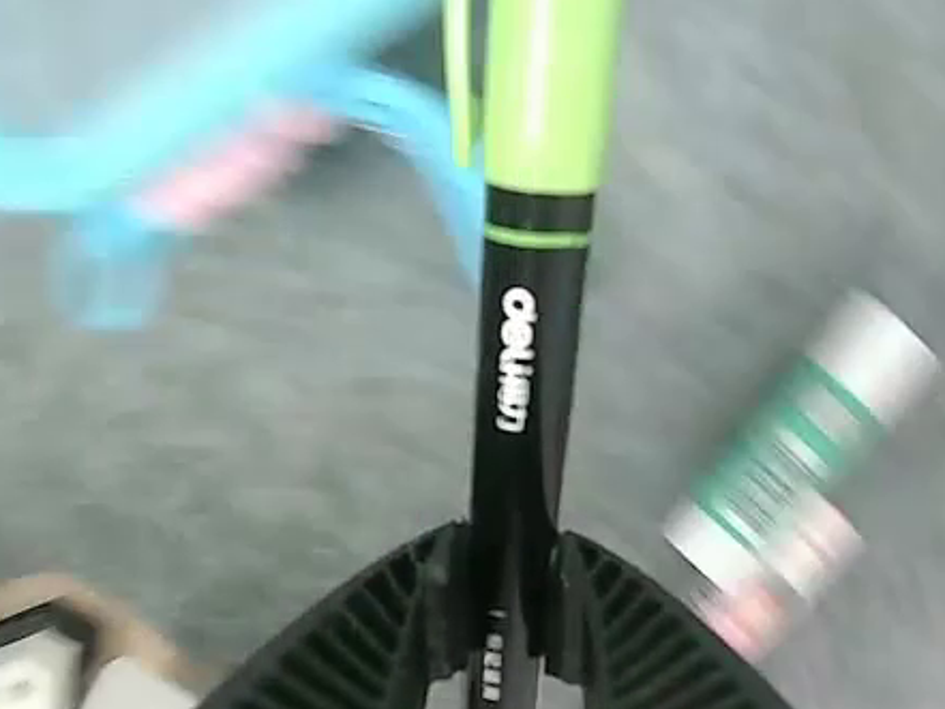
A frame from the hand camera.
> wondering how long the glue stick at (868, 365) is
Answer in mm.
roughly 86 millimeters
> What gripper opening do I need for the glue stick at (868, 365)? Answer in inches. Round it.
roughly 1 inch
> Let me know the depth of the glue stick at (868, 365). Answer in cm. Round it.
roughly 26 centimeters
